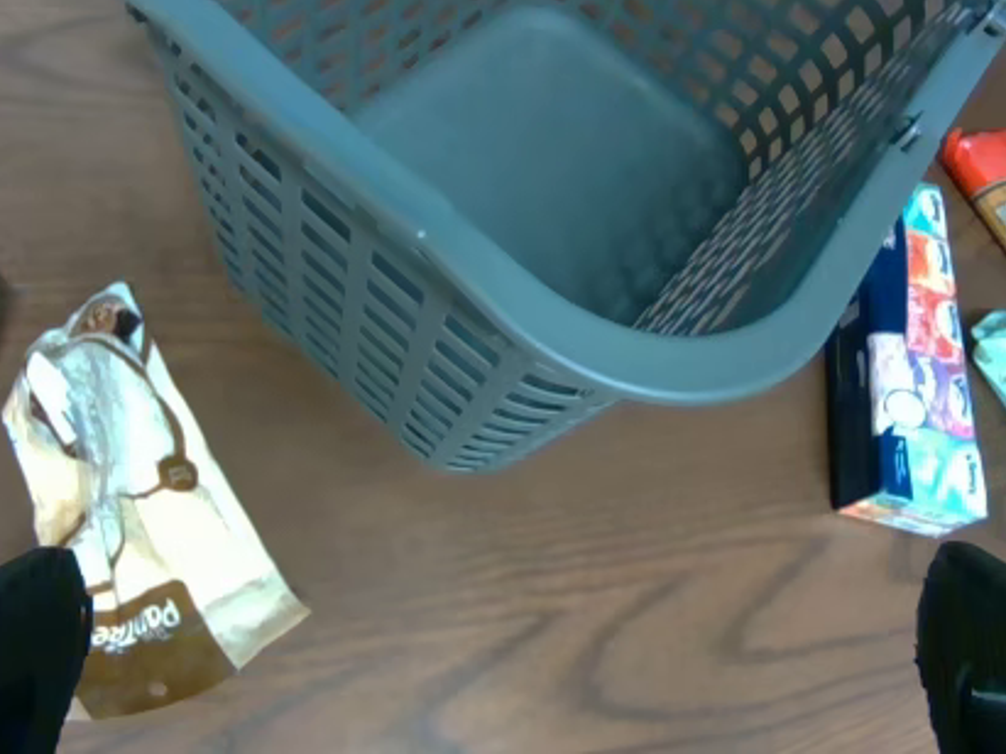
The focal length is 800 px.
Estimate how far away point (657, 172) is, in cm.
58.8
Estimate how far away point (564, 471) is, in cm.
49.3
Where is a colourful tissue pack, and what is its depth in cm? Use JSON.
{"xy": [901, 412], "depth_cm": 50.2}
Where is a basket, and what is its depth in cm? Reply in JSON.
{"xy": [569, 94], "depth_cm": 60.3}
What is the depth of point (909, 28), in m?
0.46
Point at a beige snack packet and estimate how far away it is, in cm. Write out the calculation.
Location: (133, 498)
Opposite edges: (25, 367), (203, 688)
Size in the image = √((203 - 25)² + (688 - 367)²) = 367 px
True size ≈ 17.8 cm
Distance = focal length × true size / size in the image = 800 × 17.8 / 367 = 38.8 cm
